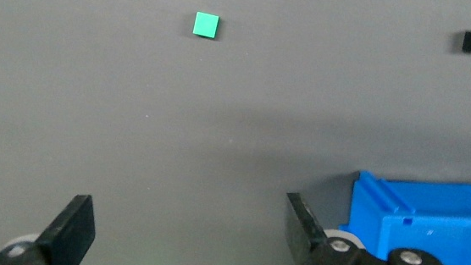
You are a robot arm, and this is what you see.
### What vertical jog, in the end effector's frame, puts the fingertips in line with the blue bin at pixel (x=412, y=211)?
You'd move 13.8cm down.

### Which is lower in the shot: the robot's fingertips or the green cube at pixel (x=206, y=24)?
The robot's fingertips are lower in the shot.

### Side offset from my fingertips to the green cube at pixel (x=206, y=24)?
0.2cm right, more or less.

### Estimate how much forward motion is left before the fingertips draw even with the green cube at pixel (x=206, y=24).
Still 38.0cm.

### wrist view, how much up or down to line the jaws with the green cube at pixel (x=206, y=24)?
Approximately 13.7cm up.

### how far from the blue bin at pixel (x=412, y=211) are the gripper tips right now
The gap is 44.7cm.

